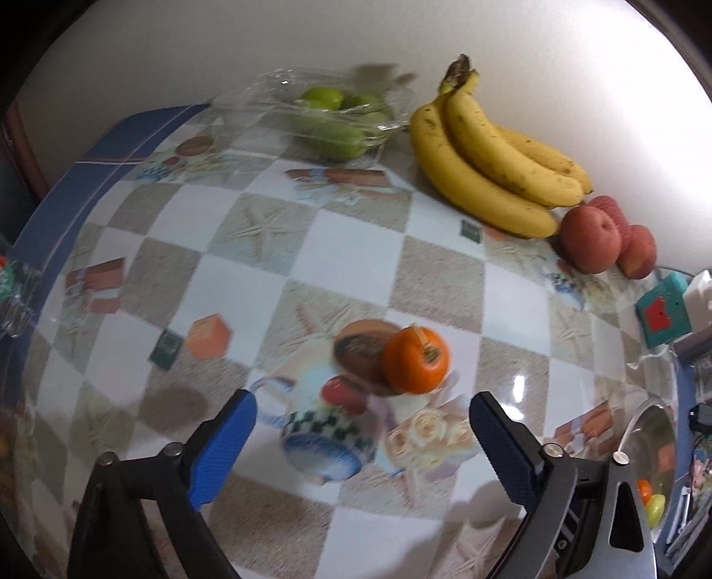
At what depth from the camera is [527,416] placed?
0.505ft

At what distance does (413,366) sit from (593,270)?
24.1 cm

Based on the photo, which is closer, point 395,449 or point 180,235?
point 395,449

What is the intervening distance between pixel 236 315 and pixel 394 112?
0.240 m

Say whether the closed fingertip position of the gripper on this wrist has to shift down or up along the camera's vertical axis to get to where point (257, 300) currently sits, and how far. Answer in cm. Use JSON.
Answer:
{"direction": "up", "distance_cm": 4.3}

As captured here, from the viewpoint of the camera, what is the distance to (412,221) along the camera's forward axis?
0.204 m

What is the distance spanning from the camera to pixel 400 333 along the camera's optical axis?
14.0 cm

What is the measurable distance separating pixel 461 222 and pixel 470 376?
13.1 centimetres

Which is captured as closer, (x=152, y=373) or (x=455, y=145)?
(x=152, y=373)

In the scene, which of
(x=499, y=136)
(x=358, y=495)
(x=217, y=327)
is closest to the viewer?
(x=358, y=495)

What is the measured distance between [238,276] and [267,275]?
0.020 meters

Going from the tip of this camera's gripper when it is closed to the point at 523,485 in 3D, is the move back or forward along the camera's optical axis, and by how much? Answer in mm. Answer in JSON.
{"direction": "back", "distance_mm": 71}

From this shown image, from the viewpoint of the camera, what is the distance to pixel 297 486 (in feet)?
0.406

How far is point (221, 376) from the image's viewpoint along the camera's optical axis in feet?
0.464

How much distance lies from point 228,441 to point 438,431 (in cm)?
11.5

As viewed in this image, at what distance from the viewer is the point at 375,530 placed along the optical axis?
11.8cm

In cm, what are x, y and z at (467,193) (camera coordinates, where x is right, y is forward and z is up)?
(9.0, 20.3, 10.2)

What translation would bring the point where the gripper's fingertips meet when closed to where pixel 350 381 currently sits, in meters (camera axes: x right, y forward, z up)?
(-0.005, 0.021, -0.004)

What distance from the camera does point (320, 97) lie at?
233mm

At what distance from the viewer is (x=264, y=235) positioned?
0.180 m

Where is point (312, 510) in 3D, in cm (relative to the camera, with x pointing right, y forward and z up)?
(-2.6, 11.9, -10.7)

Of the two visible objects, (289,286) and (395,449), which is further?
(289,286)

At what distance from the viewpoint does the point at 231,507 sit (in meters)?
0.112

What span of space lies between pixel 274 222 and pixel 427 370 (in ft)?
0.480

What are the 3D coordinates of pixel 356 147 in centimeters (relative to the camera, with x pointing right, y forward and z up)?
(-0.4, 20.6, 14.4)

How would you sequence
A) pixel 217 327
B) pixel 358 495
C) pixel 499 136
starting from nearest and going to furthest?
pixel 358 495 → pixel 217 327 → pixel 499 136

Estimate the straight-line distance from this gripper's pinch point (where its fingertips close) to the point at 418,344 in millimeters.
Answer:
35
